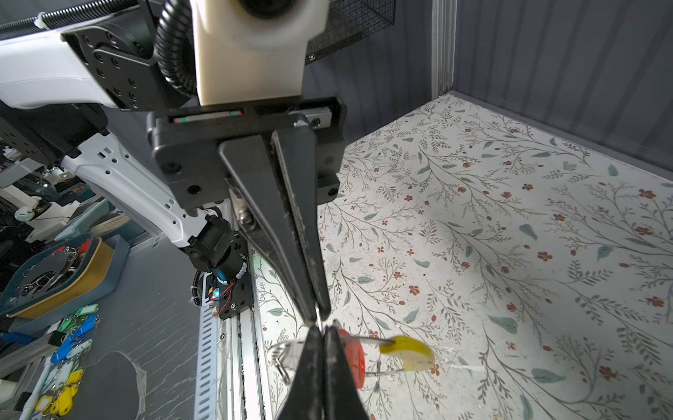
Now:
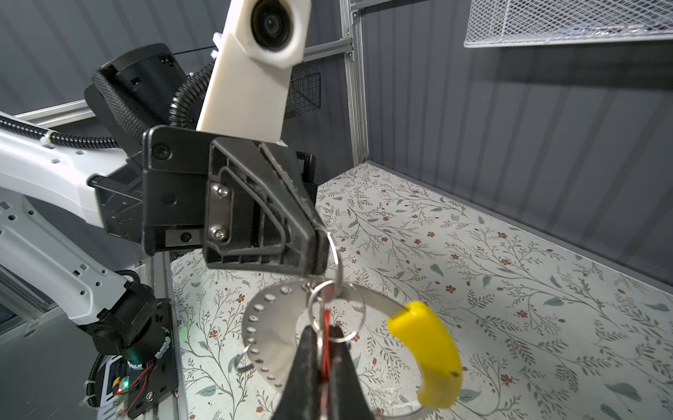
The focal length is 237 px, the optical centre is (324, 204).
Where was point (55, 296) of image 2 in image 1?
[157, 224]
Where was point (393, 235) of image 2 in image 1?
[474, 185]
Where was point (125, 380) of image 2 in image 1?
[216, 291]
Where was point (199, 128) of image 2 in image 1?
moved
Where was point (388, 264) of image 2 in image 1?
[463, 219]
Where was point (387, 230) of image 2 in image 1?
[467, 178]
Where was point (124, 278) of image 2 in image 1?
[204, 212]
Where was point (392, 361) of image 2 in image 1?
[454, 322]
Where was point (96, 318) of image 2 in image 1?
[187, 243]
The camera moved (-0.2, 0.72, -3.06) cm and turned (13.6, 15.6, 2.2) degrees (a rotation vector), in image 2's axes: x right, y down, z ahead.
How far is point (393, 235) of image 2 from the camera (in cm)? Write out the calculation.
In image 1: (474, 185)
Lens distortion: small
Corrected for the turn = (474, 185) rotated by (-13.6, -15.6, -2.2) degrees = (396, 237)
Parallax in x = 396 - 393 = 3 px, too small to triangulate
Depth: about 58.1 cm
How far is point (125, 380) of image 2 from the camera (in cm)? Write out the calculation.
In image 1: (216, 291)
Lens distortion: small, but non-square pixels can throw off triangulation
Depth: about 40.3 cm
